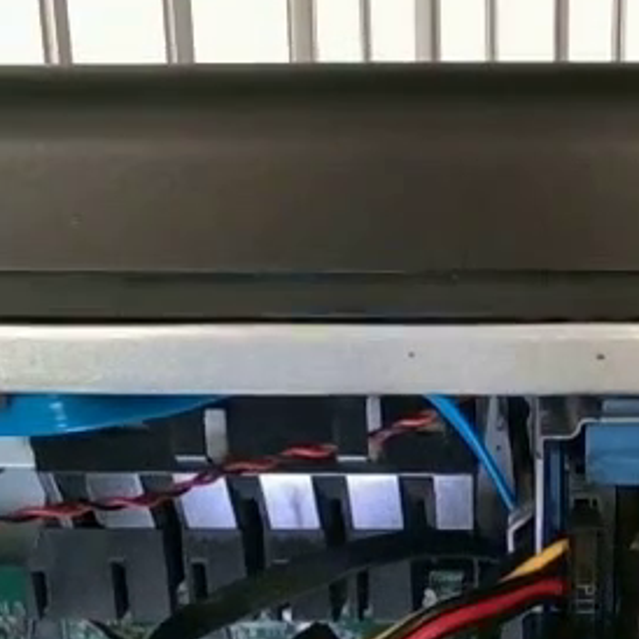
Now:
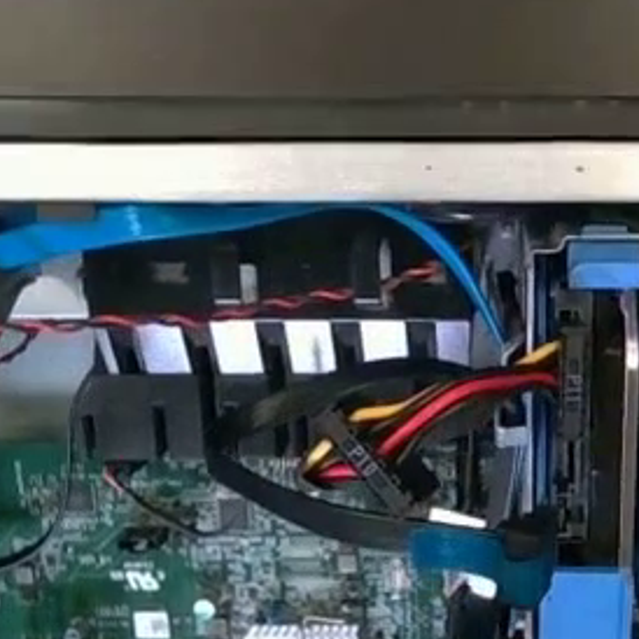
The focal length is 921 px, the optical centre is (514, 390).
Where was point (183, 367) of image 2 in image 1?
[145, 521]
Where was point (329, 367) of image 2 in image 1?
[312, 522]
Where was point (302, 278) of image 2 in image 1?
[277, 429]
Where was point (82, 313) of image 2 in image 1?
[27, 463]
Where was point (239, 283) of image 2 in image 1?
[203, 435]
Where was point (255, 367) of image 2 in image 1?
[227, 522]
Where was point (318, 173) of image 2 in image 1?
[277, 361]
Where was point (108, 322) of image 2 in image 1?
[57, 473]
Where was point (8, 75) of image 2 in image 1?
out of view
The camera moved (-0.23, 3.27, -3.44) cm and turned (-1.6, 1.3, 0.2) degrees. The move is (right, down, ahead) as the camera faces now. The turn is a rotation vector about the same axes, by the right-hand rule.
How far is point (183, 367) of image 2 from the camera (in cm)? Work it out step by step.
Same point in image 1: (145, 521)
Lens distortion: small
Corrected for the turn = (145, 521) rotated by (1.6, -1.3, -0.2) degrees = (122, 497)
Disparity in y = 497 - 367 = 130 px
Pixels from centre = 497 - 390 = 107 px
Depth = (focal length × move down - pixels from centre × move ahead) / disparity = (921 × 3.27 - 107 × (-3.44)) / 130 = (3011.67 - (-368.08)) / 130 = 3379.75 / 130 = 26.0 cm
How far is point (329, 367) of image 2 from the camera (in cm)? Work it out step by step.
Same point in image 1: (312, 522)
Lens distortion: small
Corrected for the turn = (312, 522) rotated by (1.6, -1.3, -0.2) degrees = (291, 497)
Disparity in y = 497 - 367 = 130 px
Pixels from centre = 497 - 390 = 107 px
Depth = (focal length × move down - pixels from centre × move ahead) / disparity = (921 × 3.27 - 107 × (-3.44)) / 130 = (3011.67 - (-368.08)) / 130 = 3379.75 / 130 = 26.0 cm
